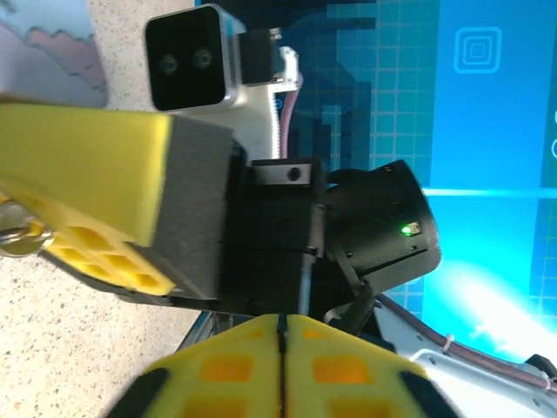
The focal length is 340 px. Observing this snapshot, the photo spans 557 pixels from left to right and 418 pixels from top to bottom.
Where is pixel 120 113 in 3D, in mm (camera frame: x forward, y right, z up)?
(80, -37, 22)

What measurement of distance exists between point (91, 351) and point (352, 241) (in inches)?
9.01

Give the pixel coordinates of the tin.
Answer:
[48, 39]

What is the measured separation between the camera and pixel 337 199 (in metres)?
0.199

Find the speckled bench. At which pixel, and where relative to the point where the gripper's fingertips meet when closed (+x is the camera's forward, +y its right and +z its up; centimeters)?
[78, 348], offset (16.1, -15.3, -7.2)

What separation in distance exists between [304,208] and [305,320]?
0.052m

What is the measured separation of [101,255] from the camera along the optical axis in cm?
9.0

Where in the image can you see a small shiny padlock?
(10, 235)

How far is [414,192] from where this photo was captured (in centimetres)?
18.7

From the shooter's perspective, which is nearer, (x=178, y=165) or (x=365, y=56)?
(x=178, y=165)

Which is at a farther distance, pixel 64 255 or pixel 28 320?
pixel 28 320

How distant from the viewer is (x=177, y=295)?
0.353 ft

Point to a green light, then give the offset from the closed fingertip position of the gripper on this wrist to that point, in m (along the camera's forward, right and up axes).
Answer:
[406,230], offset (0.095, 0.070, 0.022)

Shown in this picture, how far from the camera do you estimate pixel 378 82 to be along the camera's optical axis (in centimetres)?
59.4

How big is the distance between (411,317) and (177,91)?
0.785 feet

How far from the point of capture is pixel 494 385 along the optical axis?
0.820 ft

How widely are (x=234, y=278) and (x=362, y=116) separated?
0.542 metres

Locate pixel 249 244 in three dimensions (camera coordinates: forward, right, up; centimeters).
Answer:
(12.7, -1.1, -1.3)

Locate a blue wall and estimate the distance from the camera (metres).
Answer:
[496, 131], 0.587 metres

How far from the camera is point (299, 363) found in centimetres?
6.5

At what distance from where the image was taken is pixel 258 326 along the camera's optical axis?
82 millimetres

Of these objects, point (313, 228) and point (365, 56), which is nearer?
point (313, 228)
